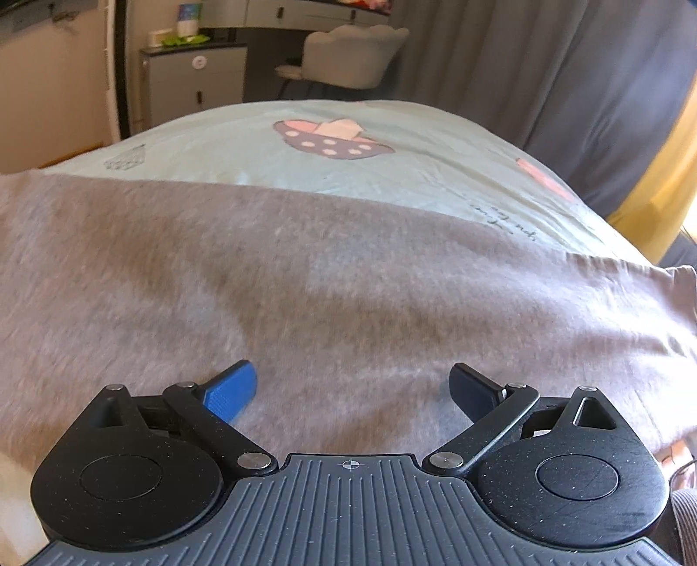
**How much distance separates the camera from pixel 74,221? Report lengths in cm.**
16.8

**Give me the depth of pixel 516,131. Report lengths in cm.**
112.7

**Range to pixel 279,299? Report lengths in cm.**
17.3

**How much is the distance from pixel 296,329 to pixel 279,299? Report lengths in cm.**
2.0

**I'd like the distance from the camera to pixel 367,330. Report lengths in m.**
0.171

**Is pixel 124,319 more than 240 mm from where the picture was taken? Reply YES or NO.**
NO

